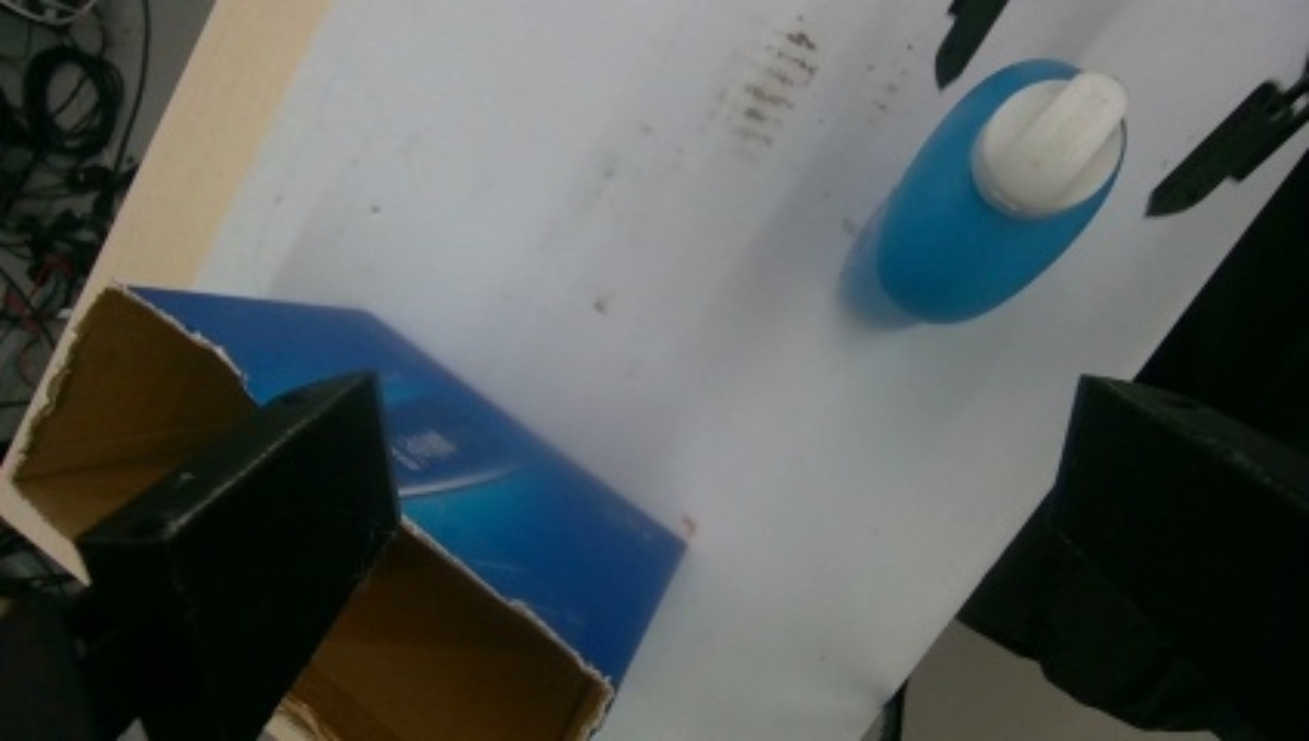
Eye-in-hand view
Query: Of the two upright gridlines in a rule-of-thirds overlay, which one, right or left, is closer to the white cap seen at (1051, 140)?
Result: right
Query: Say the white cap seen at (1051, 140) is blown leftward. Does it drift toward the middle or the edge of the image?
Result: the middle
